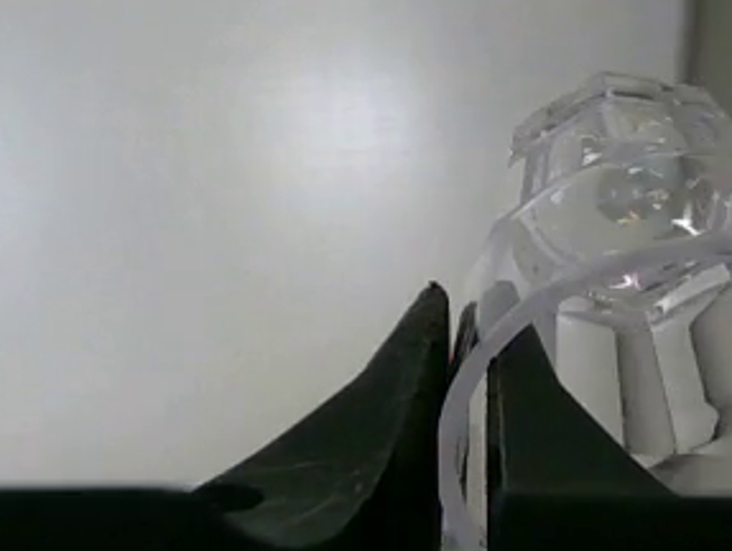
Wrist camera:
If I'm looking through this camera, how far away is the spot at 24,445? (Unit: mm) I'd say 367 mm.
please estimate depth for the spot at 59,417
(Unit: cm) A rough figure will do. The camera is 36 cm from the spot at 59,417.
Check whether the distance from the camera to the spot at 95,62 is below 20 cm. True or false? false
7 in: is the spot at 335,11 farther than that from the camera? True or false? true
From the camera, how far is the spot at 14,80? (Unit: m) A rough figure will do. Around 0.30 m.
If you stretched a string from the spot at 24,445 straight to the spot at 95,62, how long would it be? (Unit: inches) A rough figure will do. 6 in or so.
